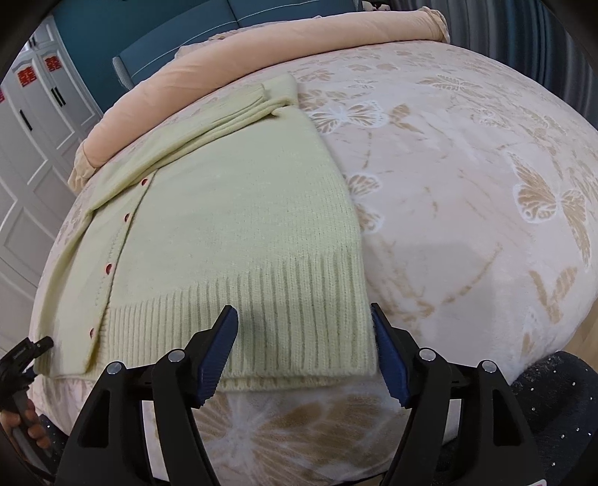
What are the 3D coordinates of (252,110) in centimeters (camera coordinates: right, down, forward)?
(-6.8, -19.9, 27.9)

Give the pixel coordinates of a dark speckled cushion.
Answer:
(553, 404)

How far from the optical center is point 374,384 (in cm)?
9.8

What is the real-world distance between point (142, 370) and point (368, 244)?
0.448 ft

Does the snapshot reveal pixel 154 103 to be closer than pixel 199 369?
No

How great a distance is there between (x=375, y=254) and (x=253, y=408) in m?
0.114

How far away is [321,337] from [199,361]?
59 mm

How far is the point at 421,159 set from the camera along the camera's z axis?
169mm

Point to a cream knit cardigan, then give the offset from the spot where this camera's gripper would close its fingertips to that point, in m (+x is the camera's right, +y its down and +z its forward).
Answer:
[239,209], offset (-0.048, -0.069, 0.047)

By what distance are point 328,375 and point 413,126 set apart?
0.241 metres

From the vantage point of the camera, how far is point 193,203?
204 millimetres

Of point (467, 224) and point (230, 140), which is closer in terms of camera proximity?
point (467, 224)

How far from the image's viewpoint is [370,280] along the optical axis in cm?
12.7

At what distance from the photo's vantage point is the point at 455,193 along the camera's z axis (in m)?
0.141

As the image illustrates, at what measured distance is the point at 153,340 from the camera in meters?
0.131

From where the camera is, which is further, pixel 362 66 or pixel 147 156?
pixel 362 66

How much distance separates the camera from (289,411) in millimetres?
101

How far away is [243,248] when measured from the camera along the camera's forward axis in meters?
0.151

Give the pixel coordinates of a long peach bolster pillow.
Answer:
(262, 49)

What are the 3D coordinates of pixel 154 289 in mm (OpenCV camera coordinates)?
(-114, 29, 155)

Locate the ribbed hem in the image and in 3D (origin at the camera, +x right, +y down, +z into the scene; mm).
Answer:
[284, 299], at (-8, 26, 124)
